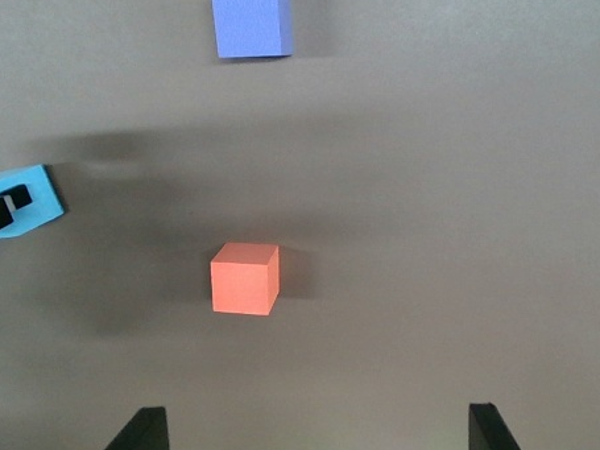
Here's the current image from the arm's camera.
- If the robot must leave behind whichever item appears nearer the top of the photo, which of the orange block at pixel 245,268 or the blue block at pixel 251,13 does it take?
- the orange block
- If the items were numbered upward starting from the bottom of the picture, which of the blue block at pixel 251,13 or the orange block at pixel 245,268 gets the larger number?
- the blue block
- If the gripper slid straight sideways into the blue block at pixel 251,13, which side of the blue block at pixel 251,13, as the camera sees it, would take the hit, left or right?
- right
